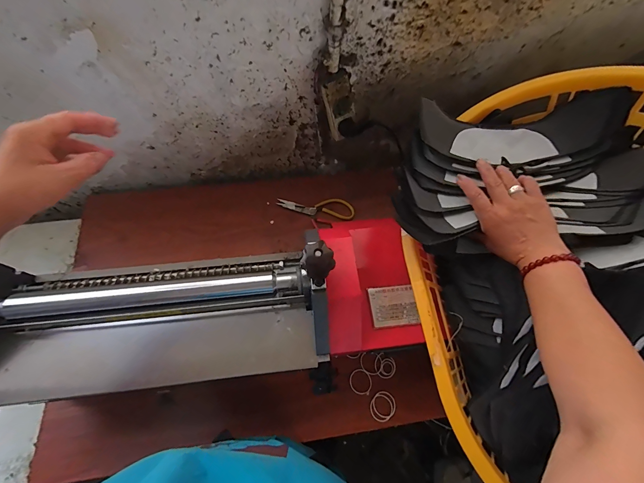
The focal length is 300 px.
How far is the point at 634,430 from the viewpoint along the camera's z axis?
22.7 centimetres

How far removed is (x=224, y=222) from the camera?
2.473ft

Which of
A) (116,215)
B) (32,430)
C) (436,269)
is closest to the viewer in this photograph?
(436,269)

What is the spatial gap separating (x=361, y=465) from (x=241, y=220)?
1052 mm

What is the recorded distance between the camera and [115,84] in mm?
531

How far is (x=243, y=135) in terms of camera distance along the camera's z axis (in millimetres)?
693

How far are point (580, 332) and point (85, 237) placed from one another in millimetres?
940

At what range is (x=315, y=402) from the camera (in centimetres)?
59.4

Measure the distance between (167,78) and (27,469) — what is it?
29.87 inches

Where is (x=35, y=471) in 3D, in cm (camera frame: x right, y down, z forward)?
(-52.2, 42.0, 53.8)

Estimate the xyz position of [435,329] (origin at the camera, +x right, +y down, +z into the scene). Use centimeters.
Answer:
(15.4, 12.0, 40.2)

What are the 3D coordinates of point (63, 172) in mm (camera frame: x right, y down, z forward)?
(-244, -64, 279)

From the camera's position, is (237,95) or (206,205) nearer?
(237,95)

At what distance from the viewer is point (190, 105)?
23.45 inches

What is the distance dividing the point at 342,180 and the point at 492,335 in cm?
51.9

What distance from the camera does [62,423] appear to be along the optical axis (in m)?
0.564

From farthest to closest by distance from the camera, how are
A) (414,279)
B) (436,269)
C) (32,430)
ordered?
(32,430) → (436,269) → (414,279)

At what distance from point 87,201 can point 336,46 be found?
73.0 cm

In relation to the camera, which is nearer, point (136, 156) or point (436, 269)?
point (436, 269)

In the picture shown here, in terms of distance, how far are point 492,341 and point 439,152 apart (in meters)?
0.305

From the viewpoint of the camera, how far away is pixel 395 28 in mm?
522

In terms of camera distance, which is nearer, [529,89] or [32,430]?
[529,89]

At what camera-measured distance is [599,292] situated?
0.388 metres
